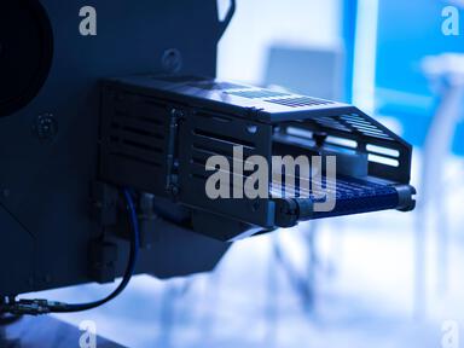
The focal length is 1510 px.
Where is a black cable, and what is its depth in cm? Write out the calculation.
Position in the image: (83, 307)
Edges: (13, 314), (138, 237)
Size in the image = √((138 - 13)² + (314 - 237)²) = 147 px
Physical size ≈ 25.0 cm
Depth = focal length × physical size / size in the image = 1510 × 25.0 / 147 = 256.8 cm
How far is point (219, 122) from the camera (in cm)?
242.2
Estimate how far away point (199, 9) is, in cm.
269.8
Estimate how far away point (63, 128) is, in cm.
255.3
